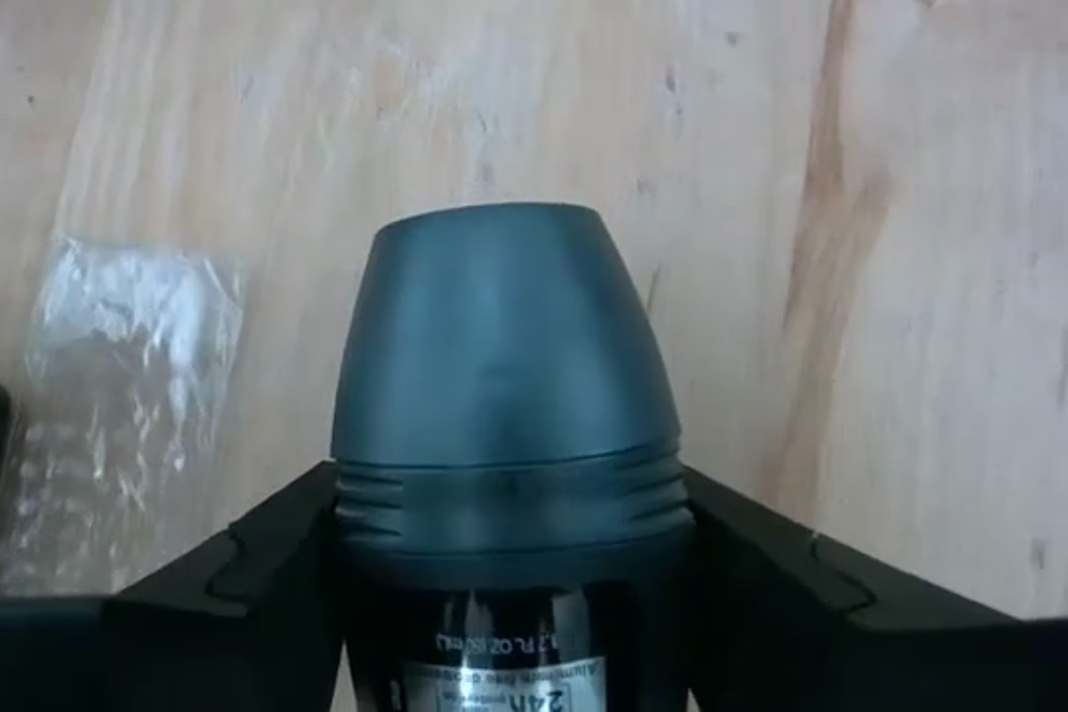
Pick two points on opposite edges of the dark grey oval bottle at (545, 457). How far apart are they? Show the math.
Real size ≈ 4.4 cm
Opposite edges: (333, 457), (675, 457)
Size in the image = 675 - 333 = 342 px
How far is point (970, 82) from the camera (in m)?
0.110
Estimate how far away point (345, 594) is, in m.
0.082
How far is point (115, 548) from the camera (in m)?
0.120
